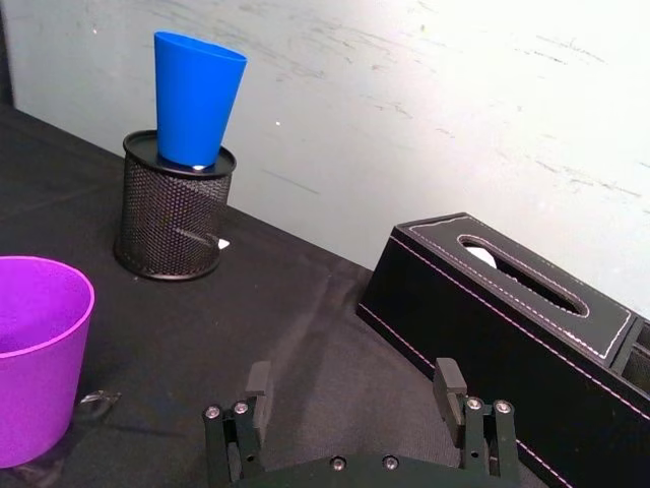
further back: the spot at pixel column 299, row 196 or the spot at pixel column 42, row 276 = the spot at pixel column 299, row 196
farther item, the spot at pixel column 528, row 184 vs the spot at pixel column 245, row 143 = the spot at pixel column 245, row 143
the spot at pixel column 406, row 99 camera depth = 614 millimetres
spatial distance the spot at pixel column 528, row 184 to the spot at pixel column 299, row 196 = 384 millimetres
